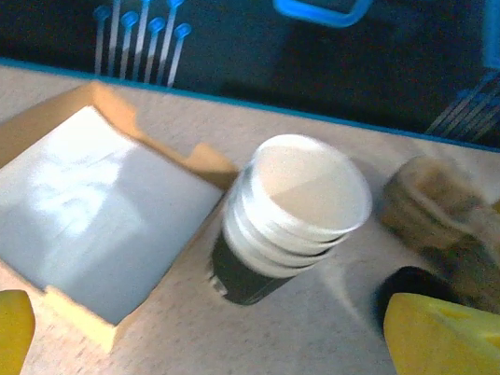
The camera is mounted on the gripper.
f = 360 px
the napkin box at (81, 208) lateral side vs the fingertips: left
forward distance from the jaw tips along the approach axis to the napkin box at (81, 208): 0.241 meters
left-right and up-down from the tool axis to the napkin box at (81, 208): left: 0.127 meters; down: 0.118 meters
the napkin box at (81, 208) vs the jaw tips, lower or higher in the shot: higher
